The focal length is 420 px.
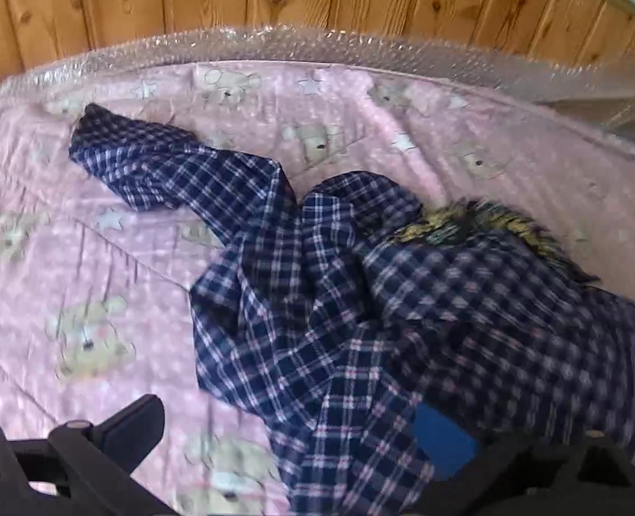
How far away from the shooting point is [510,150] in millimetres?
398

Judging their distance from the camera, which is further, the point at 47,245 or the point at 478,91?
the point at 478,91

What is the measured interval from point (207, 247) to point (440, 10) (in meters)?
0.401

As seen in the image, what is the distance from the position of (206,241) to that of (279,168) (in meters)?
0.069

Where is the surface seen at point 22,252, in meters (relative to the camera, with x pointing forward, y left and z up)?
(0.247, 0.212, 0.010)

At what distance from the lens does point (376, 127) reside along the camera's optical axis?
36.8 cm

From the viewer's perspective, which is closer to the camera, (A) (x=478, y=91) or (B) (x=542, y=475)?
(B) (x=542, y=475)

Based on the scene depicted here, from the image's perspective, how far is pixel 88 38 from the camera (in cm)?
37.4

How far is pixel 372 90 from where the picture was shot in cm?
40.7

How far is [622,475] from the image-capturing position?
62mm

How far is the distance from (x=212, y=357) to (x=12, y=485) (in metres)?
0.155

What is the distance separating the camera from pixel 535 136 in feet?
1.409

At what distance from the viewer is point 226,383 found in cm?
20.2

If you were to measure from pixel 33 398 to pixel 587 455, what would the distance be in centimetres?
26.0

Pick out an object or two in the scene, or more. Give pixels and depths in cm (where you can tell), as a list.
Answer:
- navy plaid garment [343, 317]
- pink bedspread [5, 271]: 23.6 cm
- fur-trimmed hood [483, 228]

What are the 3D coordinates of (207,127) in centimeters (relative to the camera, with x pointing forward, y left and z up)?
(33.4, 9.1, 11.2)

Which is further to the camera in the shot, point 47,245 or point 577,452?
point 47,245

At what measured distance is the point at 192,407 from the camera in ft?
0.675
